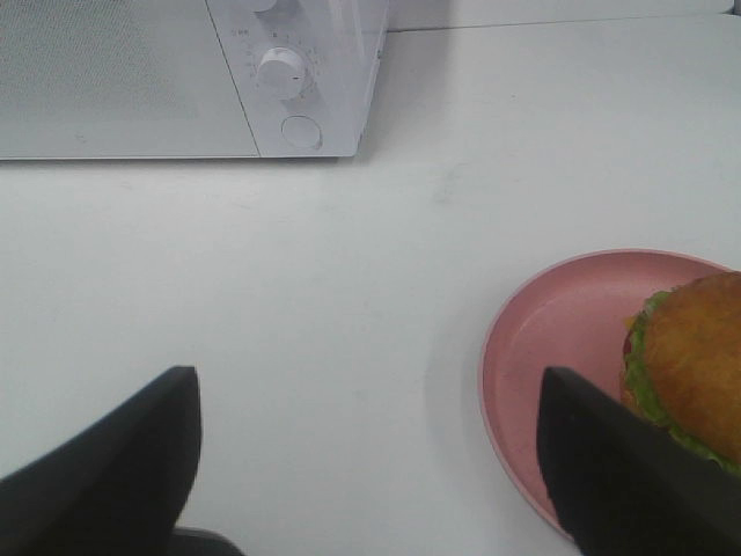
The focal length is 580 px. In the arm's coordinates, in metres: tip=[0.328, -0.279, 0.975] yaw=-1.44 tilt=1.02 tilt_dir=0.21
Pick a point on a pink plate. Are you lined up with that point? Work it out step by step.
Pink plate: pixel (544, 336)
Going straight down, the gripper lands: below the picture
Offset right in the picture ≈ 0.092 m
Offset up in the picture ≈ 0.143 m
Picture right, in the arm's axes = (cos(yaw), sin(yaw)) = (cos(-1.44), sin(-1.44)) = (0.130, -0.991)
Picture up, in the arm's axes = (-sin(yaw), cos(yaw)) = (0.991, 0.130)
Move = offset right * picture right + offset up * picture up = 0.092 * (0.130, -0.991) + 0.143 * (0.991, 0.130) = (0.154, -0.073) m
Target = tip + move = (0.328, -0.279) + (0.154, -0.073) = (0.482, -0.352) m
Distance to move = sqrt(0.154^2 + (-0.073)^2) = 0.170 m
Lined up (within 0.02 m)? 0.170 >= 0.02, so no
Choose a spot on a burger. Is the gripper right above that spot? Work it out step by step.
Burger: pixel (695, 360)
Going straight down, the gripper lands: below the picture
Offset right in the picture ≈ 0.139 m
Offset up in the picture ≈ 0.078 m
Picture right, in the arm's axes = (cos(yaw), sin(yaw)) = (cos(-1.44), sin(-1.44)) = (0.130, -0.991)
Picture up, in the arm's axes = (-sin(yaw), cos(yaw)) = (0.991, 0.130)
Move = offset right * picture right + offset up * picture up = 0.139 * (0.130, -0.991) + 0.078 * (0.991, 0.130) = (0.095, -0.128) m
Target = tip + move = (0.328, -0.279) + (0.095, -0.128) = (0.423, -0.407) m
Distance to move = sqrt(0.095^2 + (-0.128)^2) = 0.159 m
Lined up (within 0.02 m)? 0.159 >= 0.02, so no
